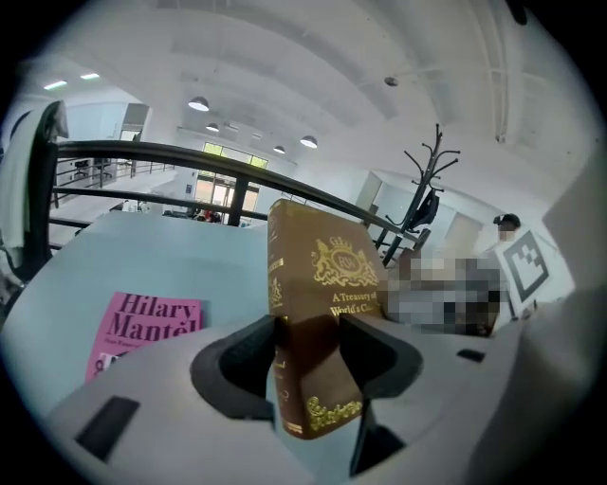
From this vantage point, how far off is the brown book located at (323, 280), in cm?
11.3 cm.
Estimate how far from the lens the surface at (272, 150) is. Give it in cm.
590.3 cm.
Report the depth value at the surface at (373, 139). Give it in cm.
321.8 cm.
